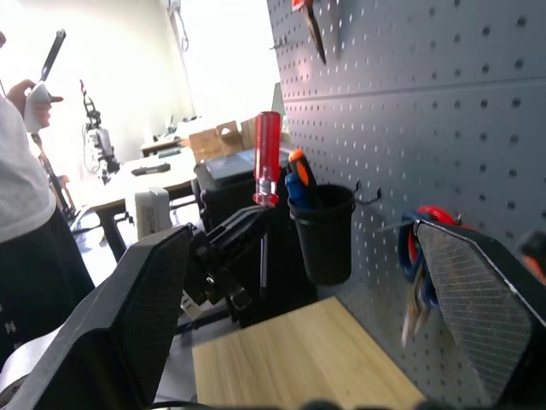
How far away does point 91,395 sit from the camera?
61 mm

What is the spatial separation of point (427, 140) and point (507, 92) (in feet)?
0.283

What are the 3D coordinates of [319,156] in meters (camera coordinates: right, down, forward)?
(0.086, -0.084, 0.572)

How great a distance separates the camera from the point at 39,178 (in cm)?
94.2

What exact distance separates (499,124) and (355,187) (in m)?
0.232

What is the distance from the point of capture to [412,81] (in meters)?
0.309

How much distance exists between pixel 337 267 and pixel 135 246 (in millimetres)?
392

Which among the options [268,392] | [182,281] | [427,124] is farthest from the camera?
[268,392]

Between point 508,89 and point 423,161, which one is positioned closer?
point 508,89

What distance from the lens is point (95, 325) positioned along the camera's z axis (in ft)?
0.199

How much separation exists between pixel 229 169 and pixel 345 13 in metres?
0.576

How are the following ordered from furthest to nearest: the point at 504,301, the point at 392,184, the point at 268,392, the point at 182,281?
the point at 268,392, the point at 392,184, the point at 182,281, the point at 504,301

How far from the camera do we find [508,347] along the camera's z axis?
67 mm

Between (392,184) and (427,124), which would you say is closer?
(427,124)

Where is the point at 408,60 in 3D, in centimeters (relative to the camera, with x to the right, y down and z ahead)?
(12.8, -13.5, 30.7)

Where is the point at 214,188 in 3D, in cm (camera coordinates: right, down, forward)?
(-13.5, -4.4, 83.6)

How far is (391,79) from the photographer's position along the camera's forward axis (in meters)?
0.336

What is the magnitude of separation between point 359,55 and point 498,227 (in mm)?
235

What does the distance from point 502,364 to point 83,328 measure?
0.274ft

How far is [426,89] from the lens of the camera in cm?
29.5

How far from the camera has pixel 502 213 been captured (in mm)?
255

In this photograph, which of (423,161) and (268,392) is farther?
(268,392)

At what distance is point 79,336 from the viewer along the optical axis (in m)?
0.058
